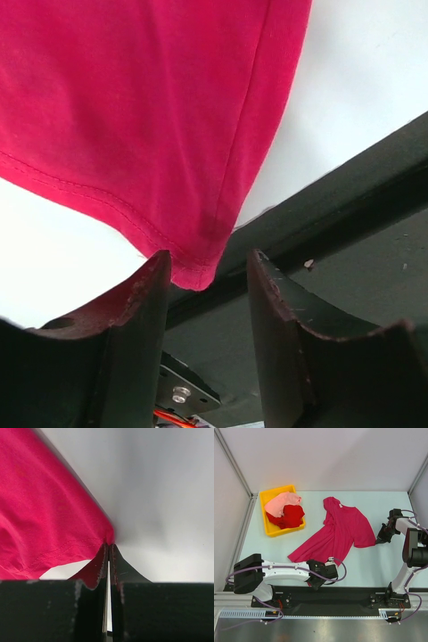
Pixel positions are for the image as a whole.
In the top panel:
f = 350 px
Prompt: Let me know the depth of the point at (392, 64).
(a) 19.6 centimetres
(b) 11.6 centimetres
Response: (b)

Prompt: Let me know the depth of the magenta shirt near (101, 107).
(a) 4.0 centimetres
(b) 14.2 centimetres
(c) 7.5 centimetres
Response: (b)

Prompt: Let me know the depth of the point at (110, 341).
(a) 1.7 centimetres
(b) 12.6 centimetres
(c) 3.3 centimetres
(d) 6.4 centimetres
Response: (d)

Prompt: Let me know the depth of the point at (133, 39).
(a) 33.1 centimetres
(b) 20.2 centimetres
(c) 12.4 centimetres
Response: (c)

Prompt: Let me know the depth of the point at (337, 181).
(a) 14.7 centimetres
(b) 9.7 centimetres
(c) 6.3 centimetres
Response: (a)

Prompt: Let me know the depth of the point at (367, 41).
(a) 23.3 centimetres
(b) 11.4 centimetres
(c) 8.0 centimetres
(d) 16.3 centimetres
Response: (b)

